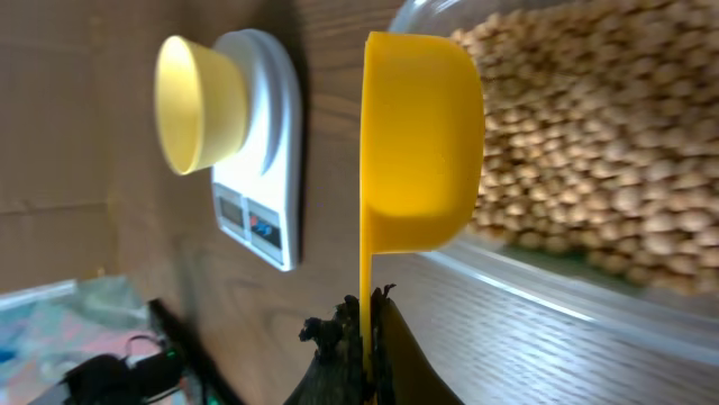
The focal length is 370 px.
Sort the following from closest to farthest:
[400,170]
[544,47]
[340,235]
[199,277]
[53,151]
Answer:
1. [400,170]
2. [544,47]
3. [340,235]
4. [199,277]
5. [53,151]

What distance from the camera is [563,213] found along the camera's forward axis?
138 mm

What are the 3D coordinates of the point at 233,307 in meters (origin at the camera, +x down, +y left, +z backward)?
(0.144, 0.166, -0.490)

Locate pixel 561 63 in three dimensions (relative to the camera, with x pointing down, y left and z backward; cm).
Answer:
(-5.1, -7.7, -13.6)

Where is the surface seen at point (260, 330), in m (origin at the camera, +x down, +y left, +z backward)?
(0.157, 0.116, -0.440)

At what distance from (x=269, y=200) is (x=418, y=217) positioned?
0.270 meters

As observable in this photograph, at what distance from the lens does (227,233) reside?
47.3cm

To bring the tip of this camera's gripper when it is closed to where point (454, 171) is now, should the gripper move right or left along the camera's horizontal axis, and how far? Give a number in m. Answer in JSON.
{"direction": "right", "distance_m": 0.026}

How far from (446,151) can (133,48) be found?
787 millimetres

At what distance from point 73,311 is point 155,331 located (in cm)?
48.7

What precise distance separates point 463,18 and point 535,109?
0.049m

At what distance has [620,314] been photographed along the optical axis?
10.8 cm

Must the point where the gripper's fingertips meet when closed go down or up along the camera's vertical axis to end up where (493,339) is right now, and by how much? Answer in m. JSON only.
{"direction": "down", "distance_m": 0.049}

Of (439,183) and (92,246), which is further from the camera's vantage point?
(92,246)

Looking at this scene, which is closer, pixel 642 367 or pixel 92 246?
pixel 642 367

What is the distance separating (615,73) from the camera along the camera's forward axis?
0.407 feet

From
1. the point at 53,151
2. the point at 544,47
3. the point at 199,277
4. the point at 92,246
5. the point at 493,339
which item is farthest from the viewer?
the point at 92,246

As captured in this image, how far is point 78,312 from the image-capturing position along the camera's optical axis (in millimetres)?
997

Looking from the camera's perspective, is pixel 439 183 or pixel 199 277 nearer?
pixel 439 183

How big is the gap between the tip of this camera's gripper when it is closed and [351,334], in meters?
0.015

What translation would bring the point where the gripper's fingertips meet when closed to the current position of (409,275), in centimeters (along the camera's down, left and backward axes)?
(1.9, -3.8, -16.7)

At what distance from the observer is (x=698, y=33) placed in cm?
10.8

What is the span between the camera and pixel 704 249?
0.359 feet

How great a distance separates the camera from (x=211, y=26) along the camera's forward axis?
43.7 cm

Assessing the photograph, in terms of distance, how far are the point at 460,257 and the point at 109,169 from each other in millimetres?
1079

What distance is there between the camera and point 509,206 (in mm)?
149

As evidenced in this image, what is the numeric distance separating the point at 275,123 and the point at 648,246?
26.1cm
